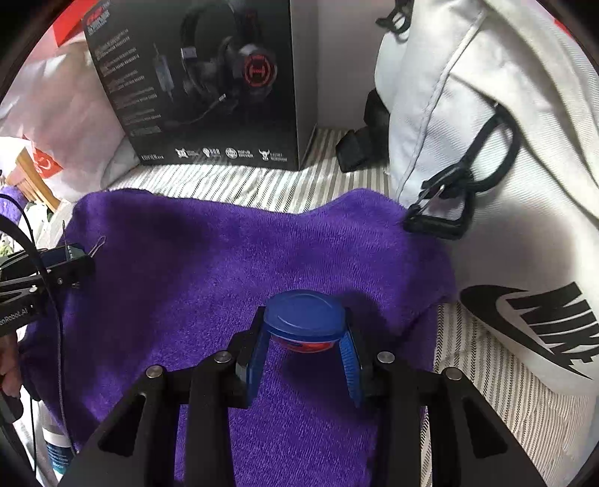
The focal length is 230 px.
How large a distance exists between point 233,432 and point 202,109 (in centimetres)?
23.8

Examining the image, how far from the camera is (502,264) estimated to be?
7.8 centimetres

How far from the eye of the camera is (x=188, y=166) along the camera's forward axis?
21.8 cm

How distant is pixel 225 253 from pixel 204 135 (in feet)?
0.401

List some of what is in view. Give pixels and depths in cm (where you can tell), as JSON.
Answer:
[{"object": "white Nike bag", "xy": [505, 169]}, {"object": "blue lid", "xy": [303, 317], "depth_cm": 9.7}, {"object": "purple towel", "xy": [210, 270], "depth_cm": 14.9}, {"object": "white bottle", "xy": [56, 450]}]

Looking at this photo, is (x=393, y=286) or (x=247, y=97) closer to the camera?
(x=393, y=286)

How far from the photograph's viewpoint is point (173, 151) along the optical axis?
0.201 m

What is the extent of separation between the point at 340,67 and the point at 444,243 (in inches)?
7.96

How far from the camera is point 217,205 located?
0.137 metres

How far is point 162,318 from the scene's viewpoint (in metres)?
0.134

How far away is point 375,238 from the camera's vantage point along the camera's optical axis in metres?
0.120

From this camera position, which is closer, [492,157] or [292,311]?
[492,157]

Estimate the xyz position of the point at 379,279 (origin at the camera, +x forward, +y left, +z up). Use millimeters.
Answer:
(123, -41, -14)

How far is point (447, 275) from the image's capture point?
10.1cm

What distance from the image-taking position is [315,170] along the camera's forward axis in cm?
20.7

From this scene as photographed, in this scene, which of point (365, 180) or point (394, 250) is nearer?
point (394, 250)

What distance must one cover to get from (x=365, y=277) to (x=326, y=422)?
86 mm

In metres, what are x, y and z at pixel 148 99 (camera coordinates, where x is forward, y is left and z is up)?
(0.141, 0.146, 0.146)
